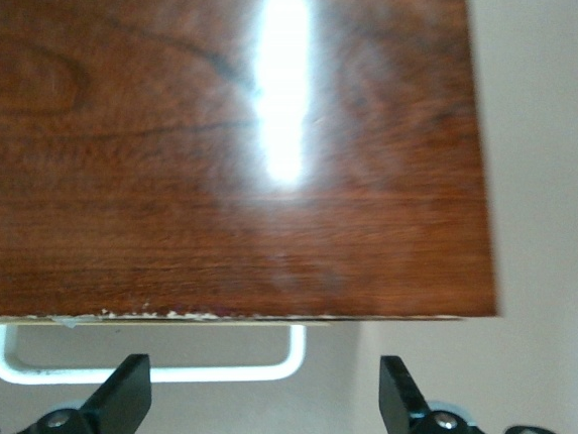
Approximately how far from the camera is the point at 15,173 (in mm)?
167

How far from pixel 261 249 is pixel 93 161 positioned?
0.084 meters

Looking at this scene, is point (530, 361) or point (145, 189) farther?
point (530, 361)

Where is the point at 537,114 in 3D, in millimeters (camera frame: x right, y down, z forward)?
(310, -128, 488)

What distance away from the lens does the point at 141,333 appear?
358 millimetres

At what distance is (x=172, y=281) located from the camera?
168 millimetres

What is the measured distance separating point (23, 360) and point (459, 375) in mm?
414

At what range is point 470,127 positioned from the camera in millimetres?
210

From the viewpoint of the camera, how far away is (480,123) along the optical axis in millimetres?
213

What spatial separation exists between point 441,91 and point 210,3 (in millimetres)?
130

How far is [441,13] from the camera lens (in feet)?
0.738

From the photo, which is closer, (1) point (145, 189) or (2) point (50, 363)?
(1) point (145, 189)

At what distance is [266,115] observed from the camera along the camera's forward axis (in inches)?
7.57

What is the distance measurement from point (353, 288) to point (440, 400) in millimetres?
284

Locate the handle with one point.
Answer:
(196, 373)

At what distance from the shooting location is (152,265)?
0.550 ft

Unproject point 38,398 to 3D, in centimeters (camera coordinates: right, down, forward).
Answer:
(-21.7, 15.7, 33.2)

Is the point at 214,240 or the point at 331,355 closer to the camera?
the point at 214,240
